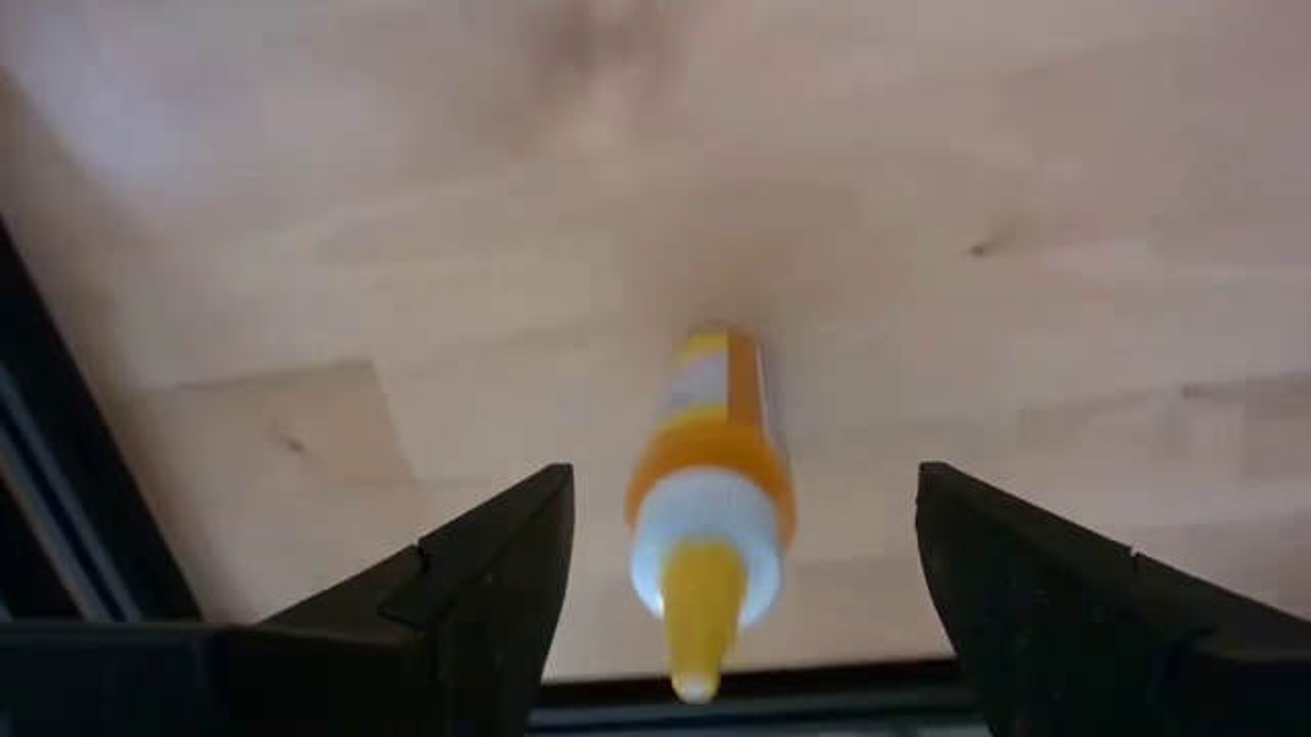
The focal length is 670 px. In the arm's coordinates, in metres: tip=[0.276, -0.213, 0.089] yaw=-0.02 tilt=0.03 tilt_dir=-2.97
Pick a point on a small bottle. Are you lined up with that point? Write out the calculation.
Small bottle: pixel (711, 508)
Spot straight below the gripper: (715, 415)
Offset right in the picture ≈ -0.002 m
Offset up in the picture ≈ -0.008 m
Picture right, in the arm's axes = (cos(yaw), sin(yaw)) = (cos(-0.02), sin(-0.02)) = (1.000, -0.020)
Picture up, in the arm's axes = (-sin(yaw), cos(yaw)) = (0.020, 1.000)
Move = offset right × picture right + offset up × picture up = -0.002 × (1.000, -0.020) + (-0.008) × (0.020, 1.000) = (-0.002, -0.008) m
Goal = tip + move = (0.276, -0.213) + (-0.002, -0.008) = (0.274, -0.221) m
Distance to move = √((-0.002)² + (-0.008)²) = 0.008 m
Lined up (within 0.02 m)? 0.008 < 0.02, so yes
